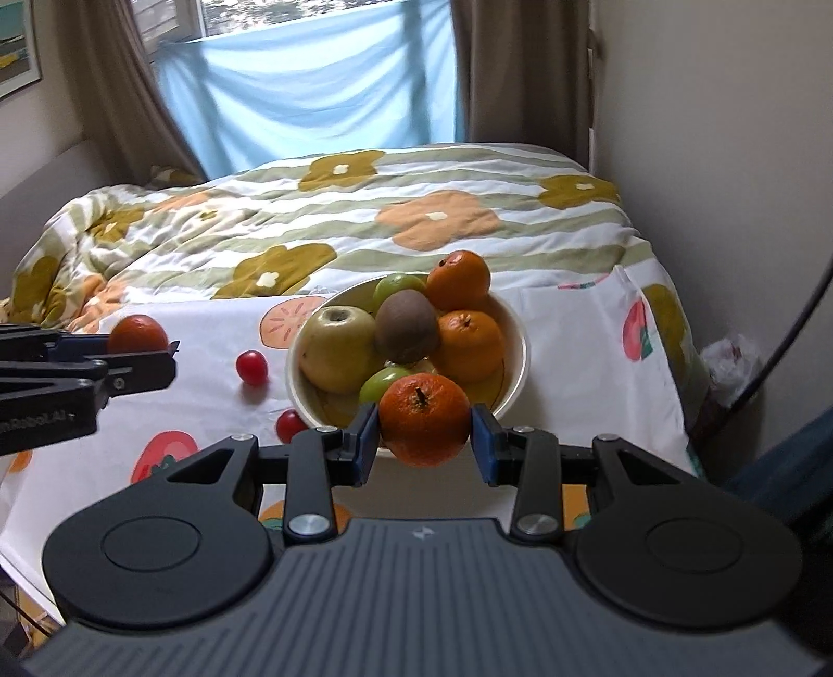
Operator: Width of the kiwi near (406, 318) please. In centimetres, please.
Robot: That'd be about 5 centimetres.
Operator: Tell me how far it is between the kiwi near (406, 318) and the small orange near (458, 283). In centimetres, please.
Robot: 6 centimetres
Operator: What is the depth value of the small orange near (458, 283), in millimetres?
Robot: 319 millimetres or so.
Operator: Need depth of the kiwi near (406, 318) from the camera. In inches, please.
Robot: Its depth is about 11 inches.
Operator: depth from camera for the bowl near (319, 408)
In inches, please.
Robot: Roughly 12 inches from the viewpoint.
